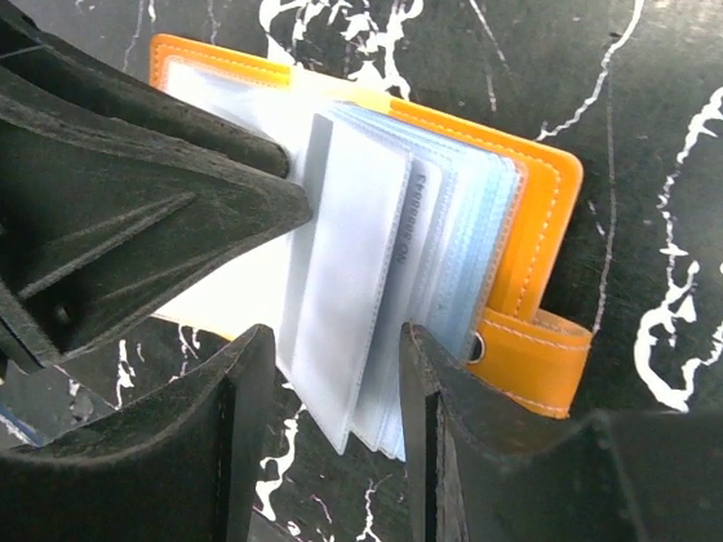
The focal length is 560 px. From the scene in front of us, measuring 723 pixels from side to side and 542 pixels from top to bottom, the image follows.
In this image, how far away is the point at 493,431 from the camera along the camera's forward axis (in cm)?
7.4

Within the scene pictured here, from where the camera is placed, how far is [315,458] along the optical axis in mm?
224

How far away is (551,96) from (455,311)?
0.061 metres

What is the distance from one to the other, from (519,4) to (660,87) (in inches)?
1.60

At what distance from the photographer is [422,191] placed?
0.134 m

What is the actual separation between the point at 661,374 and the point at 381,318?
0.077 meters

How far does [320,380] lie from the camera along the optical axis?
0.175 meters

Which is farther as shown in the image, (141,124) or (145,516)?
(141,124)

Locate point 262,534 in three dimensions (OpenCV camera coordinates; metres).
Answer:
(-0.045, 0.121, 0.256)

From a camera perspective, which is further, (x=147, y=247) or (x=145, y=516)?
(x=147, y=247)

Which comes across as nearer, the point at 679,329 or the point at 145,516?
the point at 145,516

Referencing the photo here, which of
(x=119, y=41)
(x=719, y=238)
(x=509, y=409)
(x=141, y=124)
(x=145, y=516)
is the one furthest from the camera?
(x=119, y=41)

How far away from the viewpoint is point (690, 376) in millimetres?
147

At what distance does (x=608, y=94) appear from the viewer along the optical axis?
0.453 feet

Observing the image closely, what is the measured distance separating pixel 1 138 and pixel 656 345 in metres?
0.166

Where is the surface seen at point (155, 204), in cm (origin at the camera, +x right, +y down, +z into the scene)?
(-5.3, -1.7, 14.4)

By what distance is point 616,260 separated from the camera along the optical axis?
14.8 centimetres

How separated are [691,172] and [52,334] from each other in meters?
0.161

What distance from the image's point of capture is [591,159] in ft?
0.472

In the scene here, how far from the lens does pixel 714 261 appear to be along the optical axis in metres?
0.137

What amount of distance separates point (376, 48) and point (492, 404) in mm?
117

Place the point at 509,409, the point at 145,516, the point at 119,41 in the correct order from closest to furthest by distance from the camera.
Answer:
1. the point at 145,516
2. the point at 509,409
3. the point at 119,41

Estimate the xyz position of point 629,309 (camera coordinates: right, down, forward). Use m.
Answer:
(0.072, 0.010, 0.150)
